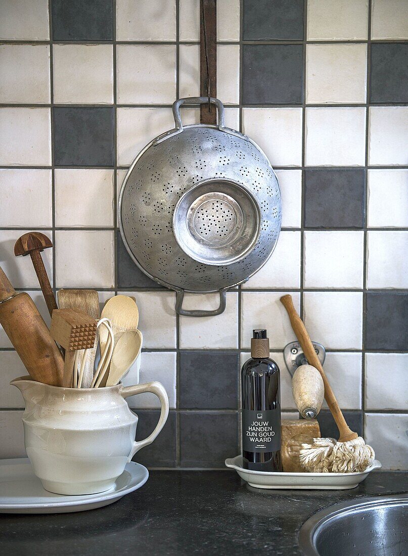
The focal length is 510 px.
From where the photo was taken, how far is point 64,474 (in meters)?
0.85

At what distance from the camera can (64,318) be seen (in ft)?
2.73

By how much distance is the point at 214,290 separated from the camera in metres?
1.05

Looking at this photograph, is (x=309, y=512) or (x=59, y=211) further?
(x=59, y=211)

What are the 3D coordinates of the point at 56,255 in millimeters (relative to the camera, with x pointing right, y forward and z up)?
(-309, 1078, 47)

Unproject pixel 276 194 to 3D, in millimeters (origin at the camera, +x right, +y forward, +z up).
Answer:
(144, 1024, 167)

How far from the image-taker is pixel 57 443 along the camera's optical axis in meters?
0.83

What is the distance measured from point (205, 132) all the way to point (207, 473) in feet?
2.26

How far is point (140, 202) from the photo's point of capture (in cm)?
99

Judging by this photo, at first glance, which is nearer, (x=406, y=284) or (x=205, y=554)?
(x=205, y=554)

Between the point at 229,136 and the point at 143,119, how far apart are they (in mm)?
186

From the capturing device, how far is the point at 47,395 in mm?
868

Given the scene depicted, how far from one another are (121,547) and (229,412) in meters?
0.40

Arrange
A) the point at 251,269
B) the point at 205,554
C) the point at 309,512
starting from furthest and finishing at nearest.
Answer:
the point at 251,269, the point at 309,512, the point at 205,554

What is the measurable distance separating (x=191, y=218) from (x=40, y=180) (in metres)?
0.34

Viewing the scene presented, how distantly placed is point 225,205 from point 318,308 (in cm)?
30

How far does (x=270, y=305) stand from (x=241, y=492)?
1.22ft

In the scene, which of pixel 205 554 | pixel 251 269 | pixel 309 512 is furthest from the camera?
pixel 251 269

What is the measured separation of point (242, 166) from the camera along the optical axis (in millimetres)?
987

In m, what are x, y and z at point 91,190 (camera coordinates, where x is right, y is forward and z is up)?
(-0.24, 1.07, 0.18)

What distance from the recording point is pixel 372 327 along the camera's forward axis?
108 centimetres

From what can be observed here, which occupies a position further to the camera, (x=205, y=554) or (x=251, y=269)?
(x=251, y=269)

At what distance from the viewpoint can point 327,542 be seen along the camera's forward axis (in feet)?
2.74
